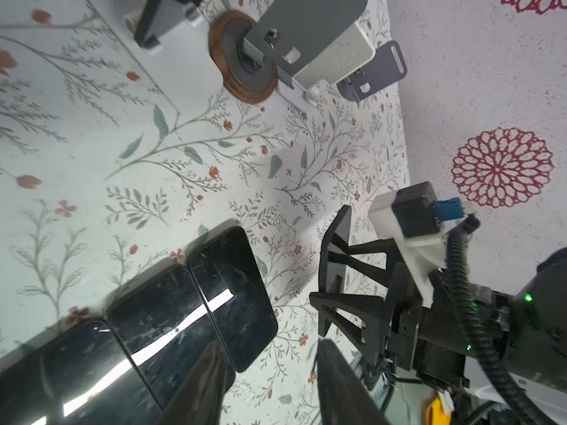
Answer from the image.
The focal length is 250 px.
[INFO] depth to the point at (234, 217): 28.6cm
[INFO] the point at (246, 213) → the point at (237, 310) length: 10.3cm
[INFO] camera-to-point at (246, 213) distance: 29.6cm
[INFO] the point at (234, 217) / the point at (69, 264) distance: 14.9cm
[INFO] closer to viewer the point at (69, 264) vs the point at (543, 327): the point at (543, 327)
[INFO] distance camera to the point at (57, 332): 17.8cm
